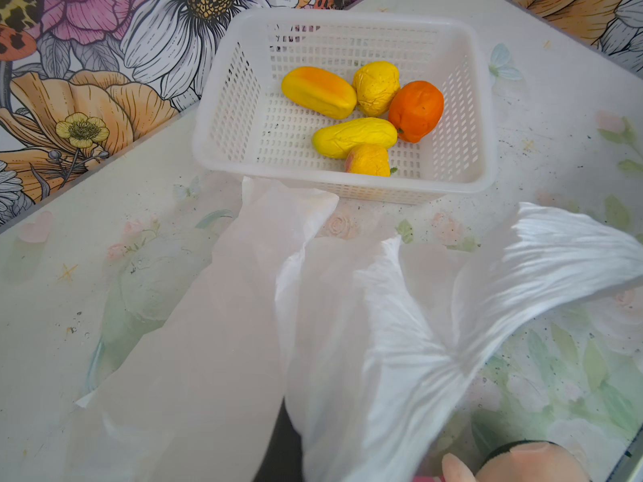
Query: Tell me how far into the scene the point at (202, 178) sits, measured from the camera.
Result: 41.9 centimeters.
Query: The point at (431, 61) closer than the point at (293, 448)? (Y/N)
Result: N.
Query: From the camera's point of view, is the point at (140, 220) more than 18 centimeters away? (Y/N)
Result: Y.
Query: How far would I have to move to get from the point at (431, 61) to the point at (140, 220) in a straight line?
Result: 50.2 centimeters.
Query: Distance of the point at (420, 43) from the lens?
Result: 40.5 centimeters.
